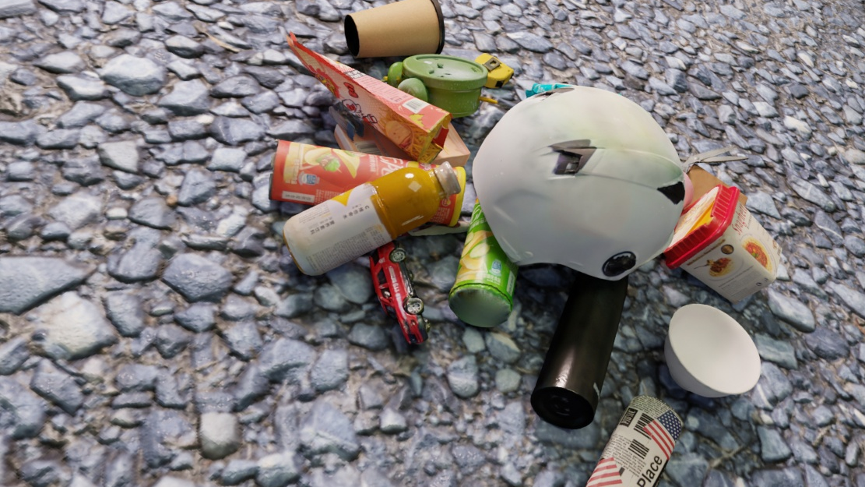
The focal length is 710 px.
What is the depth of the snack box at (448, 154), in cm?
92.2
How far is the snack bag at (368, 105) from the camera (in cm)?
87.1
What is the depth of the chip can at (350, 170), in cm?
82.0
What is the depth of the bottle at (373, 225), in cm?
75.9
